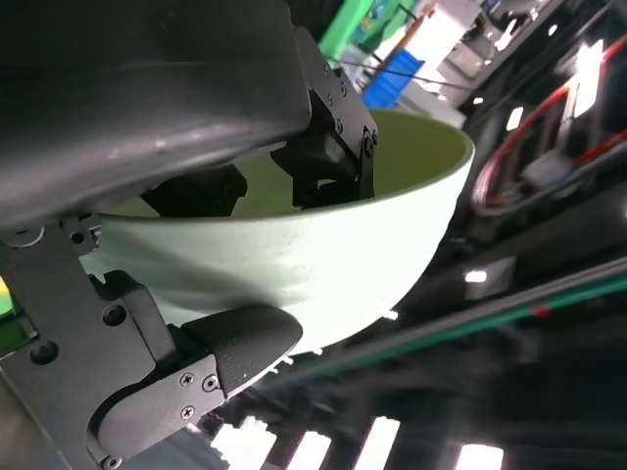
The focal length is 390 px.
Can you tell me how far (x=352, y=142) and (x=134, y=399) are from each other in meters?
0.079

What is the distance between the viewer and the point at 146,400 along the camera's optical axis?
7.0 centimetres

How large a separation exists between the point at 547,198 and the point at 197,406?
359.6 cm

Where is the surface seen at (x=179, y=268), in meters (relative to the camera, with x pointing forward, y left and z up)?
(0.092, 0.034, -0.008)

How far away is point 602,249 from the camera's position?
8.651 feet

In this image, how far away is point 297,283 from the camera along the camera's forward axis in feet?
0.327

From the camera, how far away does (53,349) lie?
0.060 meters

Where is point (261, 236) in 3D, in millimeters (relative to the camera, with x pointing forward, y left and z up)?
(85, 13, 0)

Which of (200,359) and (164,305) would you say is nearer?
(200,359)

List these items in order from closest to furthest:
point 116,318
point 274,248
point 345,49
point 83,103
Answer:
point 83,103 → point 116,318 → point 274,248 → point 345,49

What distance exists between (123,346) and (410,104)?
1498mm

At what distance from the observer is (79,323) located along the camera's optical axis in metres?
0.062

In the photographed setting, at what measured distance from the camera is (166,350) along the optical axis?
7.3 centimetres

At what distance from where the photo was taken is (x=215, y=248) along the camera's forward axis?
0.087 m

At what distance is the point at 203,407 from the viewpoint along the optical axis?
3.14 inches

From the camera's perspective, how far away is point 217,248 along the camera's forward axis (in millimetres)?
87

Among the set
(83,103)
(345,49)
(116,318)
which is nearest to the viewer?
(83,103)

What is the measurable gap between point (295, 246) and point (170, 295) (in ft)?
0.126

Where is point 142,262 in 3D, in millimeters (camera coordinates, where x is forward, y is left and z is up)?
(92, 43, -6)

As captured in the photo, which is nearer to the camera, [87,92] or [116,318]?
[87,92]

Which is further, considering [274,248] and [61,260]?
[274,248]

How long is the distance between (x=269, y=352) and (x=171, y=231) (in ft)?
0.118

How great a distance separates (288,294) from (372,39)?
961 mm
